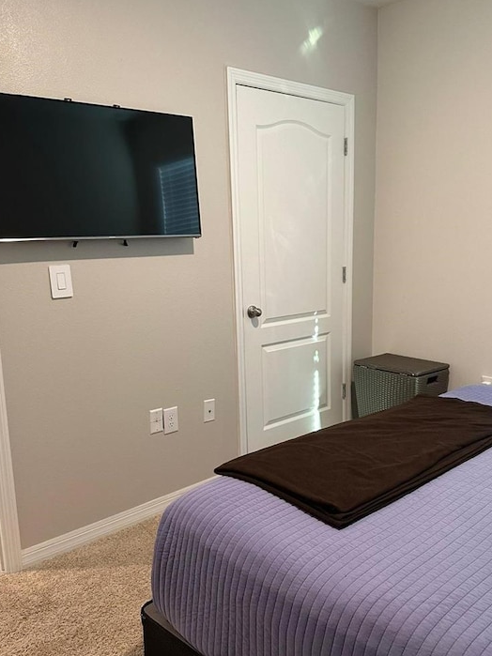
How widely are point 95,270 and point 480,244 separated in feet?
6.81

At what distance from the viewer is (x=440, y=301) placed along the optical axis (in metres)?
3.49

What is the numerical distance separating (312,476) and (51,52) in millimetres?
1868

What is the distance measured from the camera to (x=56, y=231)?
2.33 meters

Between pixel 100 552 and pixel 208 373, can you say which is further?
pixel 208 373

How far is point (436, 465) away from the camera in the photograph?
1.77 m

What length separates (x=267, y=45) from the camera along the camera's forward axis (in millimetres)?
3044

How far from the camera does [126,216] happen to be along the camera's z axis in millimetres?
2532

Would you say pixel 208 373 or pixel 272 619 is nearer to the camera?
pixel 272 619

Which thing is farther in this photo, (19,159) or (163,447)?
(163,447)

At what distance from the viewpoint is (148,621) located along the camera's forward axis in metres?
1.71

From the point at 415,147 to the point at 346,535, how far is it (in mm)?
2729

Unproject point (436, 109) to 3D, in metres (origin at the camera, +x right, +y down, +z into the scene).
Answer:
(1.08, -1.24, 3.39)

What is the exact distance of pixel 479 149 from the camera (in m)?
3.22

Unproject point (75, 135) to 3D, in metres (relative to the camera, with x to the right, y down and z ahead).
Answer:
(-0.66, -0.75, 2.35)

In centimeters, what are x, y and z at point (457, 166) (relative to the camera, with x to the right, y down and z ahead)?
(118, -90, 333)

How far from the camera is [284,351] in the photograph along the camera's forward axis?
3353mm

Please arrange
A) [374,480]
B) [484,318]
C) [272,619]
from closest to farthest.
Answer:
[272,619]
[374,480]
[484,318]

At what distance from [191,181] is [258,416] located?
130cm

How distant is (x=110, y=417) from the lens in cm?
265

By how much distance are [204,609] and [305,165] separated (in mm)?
2489

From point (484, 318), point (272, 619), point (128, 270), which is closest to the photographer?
point (272, 619)

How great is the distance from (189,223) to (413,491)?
1.63m
